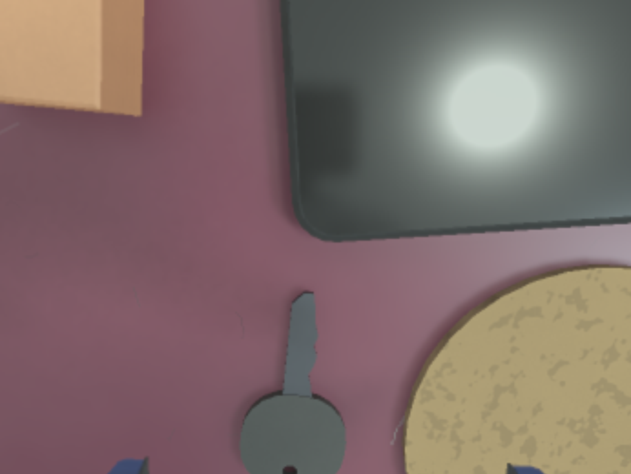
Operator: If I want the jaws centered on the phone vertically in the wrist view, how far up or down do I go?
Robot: 7.3 cm up
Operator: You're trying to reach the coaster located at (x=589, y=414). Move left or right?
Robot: Right
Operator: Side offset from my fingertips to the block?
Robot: 5.1 cm to the left
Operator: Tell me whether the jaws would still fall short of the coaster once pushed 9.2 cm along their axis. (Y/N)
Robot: N
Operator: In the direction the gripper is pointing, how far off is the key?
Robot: About 4.6 cm
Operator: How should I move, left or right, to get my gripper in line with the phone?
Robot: Right
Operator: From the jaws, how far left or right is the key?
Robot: 0.4 cm to the left
